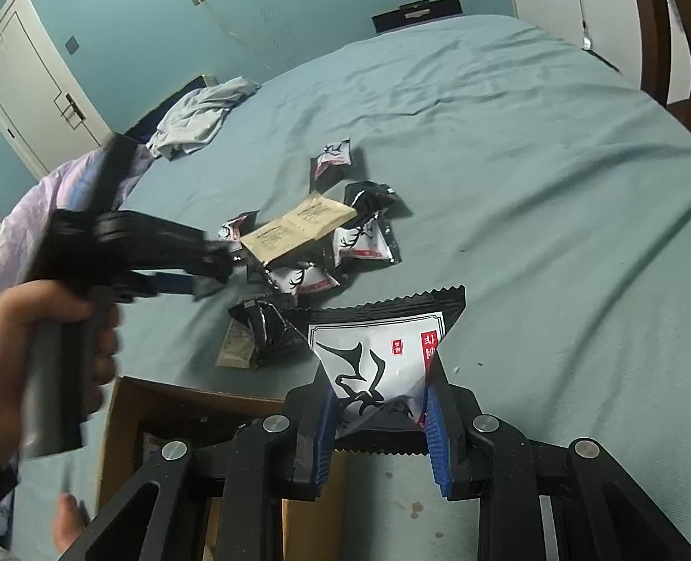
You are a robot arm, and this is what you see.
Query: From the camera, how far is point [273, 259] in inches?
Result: 11.2 inches.
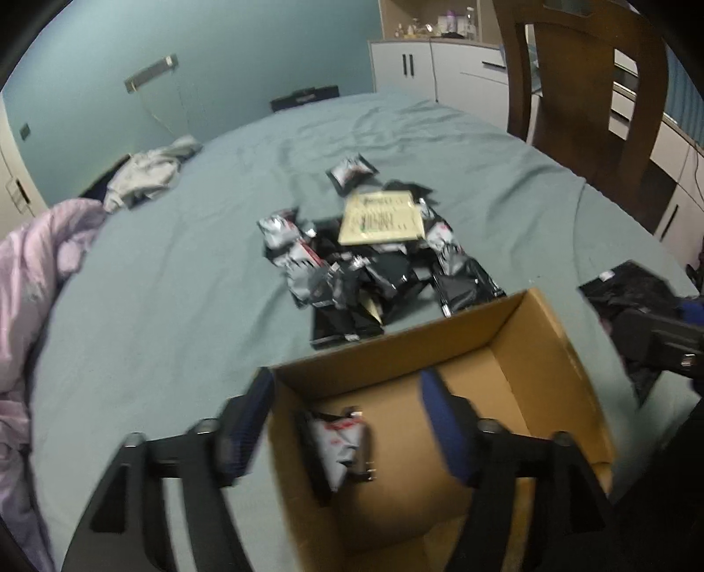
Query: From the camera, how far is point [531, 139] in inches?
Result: 22.8 inches.
